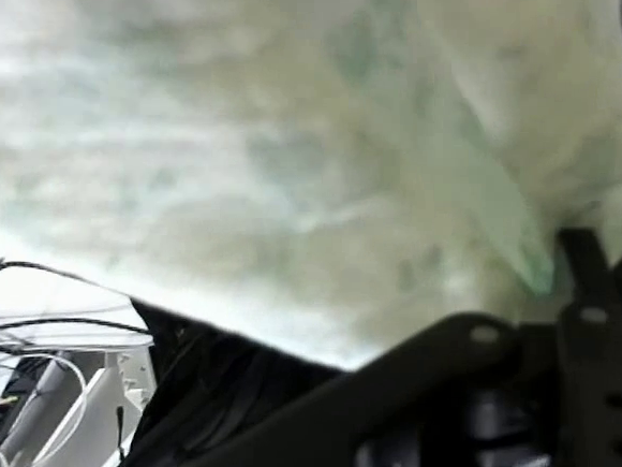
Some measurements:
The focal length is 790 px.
Is the spot at 79,405 or is the spot at 53,207 the farther one from the camera?
The spot at 79,405.
Is the spot at 226,232 or is the spot at 532,405 the farther one from the camera?
The spot at 226,232.
Is the spot at 419,395 or is the spot at 276,356 the farther one from the camera?
The spot at 276,356.
What's the camera's distance to the spot at 187,400? A rough figure will do.
About 60 cm.
how far is it the spot at 419,395 to the spot at 53,207
A rough figure will do.
About 10 cm.
Judging from the image, how far is the spot at 276,356 from the spot at 187,400? A rough figure will do.
About 9 cm.
